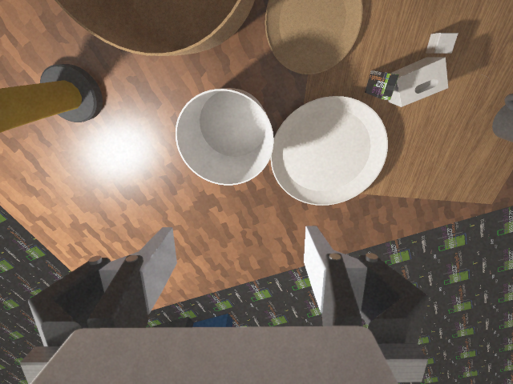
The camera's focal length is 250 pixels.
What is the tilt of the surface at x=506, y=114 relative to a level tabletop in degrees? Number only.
90
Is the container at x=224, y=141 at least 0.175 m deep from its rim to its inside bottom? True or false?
False
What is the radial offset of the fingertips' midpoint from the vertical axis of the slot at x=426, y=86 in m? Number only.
0.244
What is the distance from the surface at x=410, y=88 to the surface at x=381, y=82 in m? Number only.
0.047
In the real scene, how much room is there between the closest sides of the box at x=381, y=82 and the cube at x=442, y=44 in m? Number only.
0.067
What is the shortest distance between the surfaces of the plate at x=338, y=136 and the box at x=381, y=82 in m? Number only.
0.014
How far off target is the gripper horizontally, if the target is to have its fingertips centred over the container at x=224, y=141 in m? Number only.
0.049
